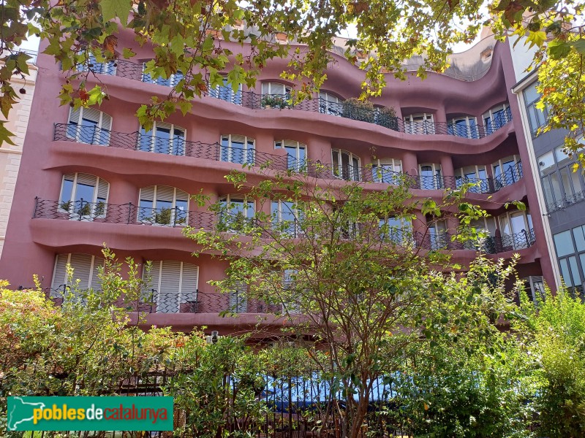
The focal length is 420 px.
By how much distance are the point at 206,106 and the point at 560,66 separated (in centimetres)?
1353

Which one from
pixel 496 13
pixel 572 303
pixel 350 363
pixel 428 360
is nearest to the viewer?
pixel 350 363

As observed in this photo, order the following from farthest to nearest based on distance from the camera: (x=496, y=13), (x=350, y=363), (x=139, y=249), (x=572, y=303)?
(x=139, y=249), (x=572, y=303), (x=496, y=13), (x=350, y=363)

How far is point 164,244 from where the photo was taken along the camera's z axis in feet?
50.7

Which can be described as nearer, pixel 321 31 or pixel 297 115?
pixel 321 31

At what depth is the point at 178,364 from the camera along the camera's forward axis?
6.14 m

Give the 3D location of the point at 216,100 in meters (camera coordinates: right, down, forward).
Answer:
(-3.24, -5.08, 17.77)

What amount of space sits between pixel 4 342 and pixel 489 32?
2880cm

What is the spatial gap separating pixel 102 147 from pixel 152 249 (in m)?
4.25

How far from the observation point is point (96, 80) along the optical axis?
15406 millimetres

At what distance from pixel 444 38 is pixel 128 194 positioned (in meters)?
12.5

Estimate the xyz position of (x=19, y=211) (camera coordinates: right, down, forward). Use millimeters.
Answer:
(-9225, -259, 14023)

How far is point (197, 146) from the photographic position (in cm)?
1750

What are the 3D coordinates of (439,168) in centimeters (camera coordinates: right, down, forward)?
(820, -280, 2322)

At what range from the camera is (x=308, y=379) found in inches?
255

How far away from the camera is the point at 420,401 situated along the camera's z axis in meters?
6.02

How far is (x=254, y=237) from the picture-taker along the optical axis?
22.8 ft

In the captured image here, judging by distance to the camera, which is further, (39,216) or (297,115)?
(297,115)

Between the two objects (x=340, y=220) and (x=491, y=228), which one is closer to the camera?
(x=340, y=220)

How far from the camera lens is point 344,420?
5855mm

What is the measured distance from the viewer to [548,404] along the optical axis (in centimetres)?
635

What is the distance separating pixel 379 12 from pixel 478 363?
6085 millimetres

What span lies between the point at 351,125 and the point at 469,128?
8669 mm
